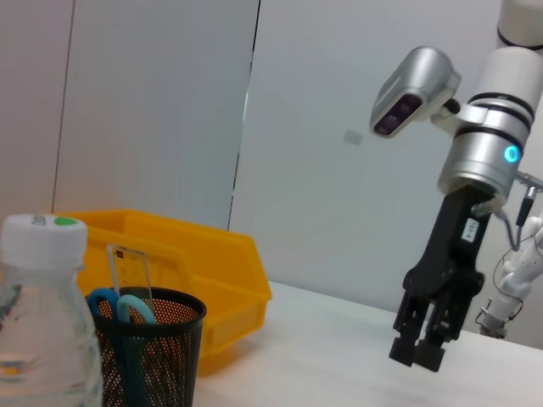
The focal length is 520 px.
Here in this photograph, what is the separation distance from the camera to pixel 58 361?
20.1 centimetres

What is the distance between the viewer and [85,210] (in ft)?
1.963

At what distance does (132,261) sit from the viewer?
31.7 centimetres

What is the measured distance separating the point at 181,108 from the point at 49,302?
562mm

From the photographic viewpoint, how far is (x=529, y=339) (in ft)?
7.880

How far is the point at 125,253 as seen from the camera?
1.033 feet

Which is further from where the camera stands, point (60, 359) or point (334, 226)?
point (334, 226)

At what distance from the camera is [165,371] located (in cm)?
33.2

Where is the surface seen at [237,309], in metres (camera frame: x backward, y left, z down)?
(-0.510, 0.028, 0.102)

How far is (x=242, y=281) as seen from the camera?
1.915 ft

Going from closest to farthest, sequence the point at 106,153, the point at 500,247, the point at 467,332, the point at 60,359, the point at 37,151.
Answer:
the point at 60,359, the point at 37,151, the point at 106,153, the point at 467,332, the point at 500,247

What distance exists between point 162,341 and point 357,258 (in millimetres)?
568

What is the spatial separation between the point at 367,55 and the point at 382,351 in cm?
46.4

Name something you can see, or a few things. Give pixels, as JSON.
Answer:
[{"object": "clear ruler", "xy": [128, 264]}]

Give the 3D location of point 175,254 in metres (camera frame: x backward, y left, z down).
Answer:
(-0.465, 0.081, 0.045)

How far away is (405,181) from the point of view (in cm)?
81.9

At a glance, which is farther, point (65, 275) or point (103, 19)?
point (103, 19)

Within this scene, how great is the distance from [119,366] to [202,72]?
53.7 cm
